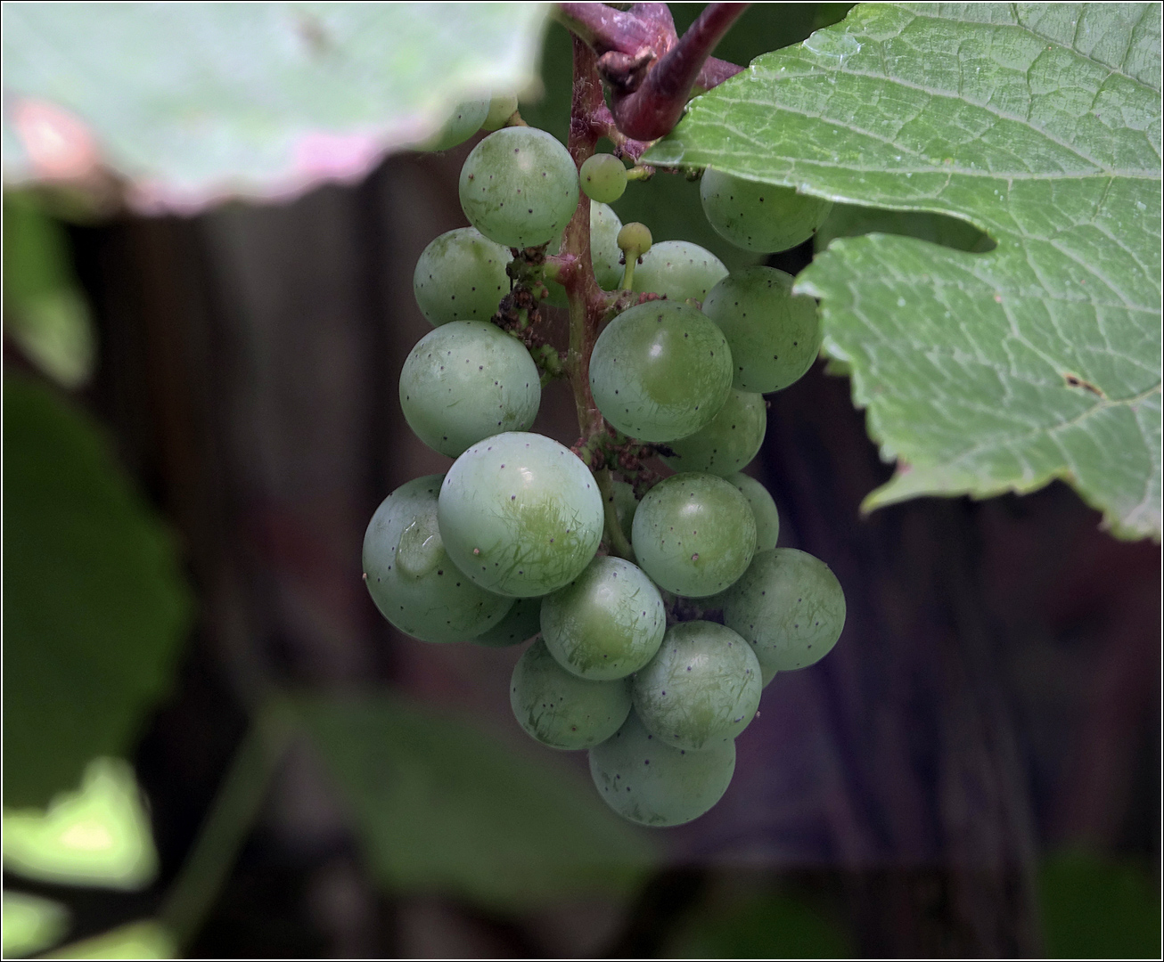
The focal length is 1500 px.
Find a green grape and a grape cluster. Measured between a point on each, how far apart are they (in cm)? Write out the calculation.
Green grape: at (422, 571), depth ≈ 13.1 cm
Grape cluster: at (550, 505), depth ≈ 12.2 cm
Difference in the image plane ≈ 1.3 cm
Depth difference = 13.1 - 12.2 = 0.9 cm
Straight-line distance = √(difference in the image plane² + depth difference²) = √(1.3² + 0.9²) = 1.6 cm
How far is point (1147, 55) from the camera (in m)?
0.136
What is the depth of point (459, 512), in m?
0.122
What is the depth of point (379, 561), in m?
0.134
